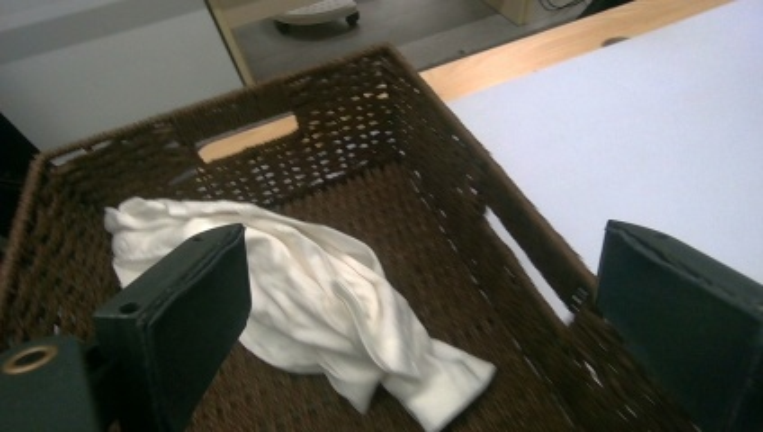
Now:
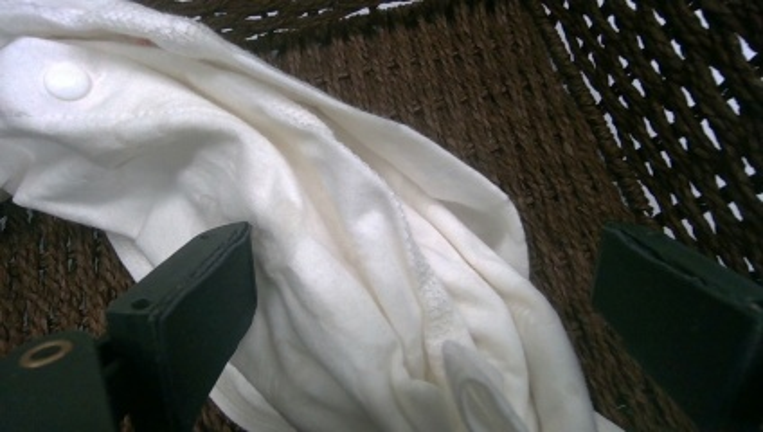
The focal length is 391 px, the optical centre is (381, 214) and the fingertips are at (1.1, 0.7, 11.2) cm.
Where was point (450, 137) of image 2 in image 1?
[366, 232]
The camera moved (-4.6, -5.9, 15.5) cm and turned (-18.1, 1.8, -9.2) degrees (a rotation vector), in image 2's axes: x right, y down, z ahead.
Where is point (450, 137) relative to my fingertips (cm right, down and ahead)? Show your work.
Same point in image 1: (366, 232)
Lens distortion: small
With the camera's turn undone = (366, 232) rotated by (18.1, -1.8, 9.2) degrees = (360, 102)
Shift in x = 360 - 450 = -90 px
Pixels from centre = 360 - 381 = -21 px
Depth = (focal length * move right - pixels from centre * move ahead) / shift = (391 * (-4.6) - (-21) * 15.5) / (-90) = (-1798.6 - (-325.5)) / (-90) = -1473.1 / (-90) = 16.4 cm
Right of the camera = (x - centre x) * depth / focal length = (450 - 381) * 16.4 / 391 = 2.9 cm
Down from the camera = (y - centre y) * depth / focal length = (137 - 214) * 16.4 / 391 = -3.2 cm
Offset = (right, down, depth) - fingertips = (2.9, -3.2, 16.4) - (1.1, 0.7, 11.2) = (1.8, -3.9, 5.2) cm
Between the fingers? no
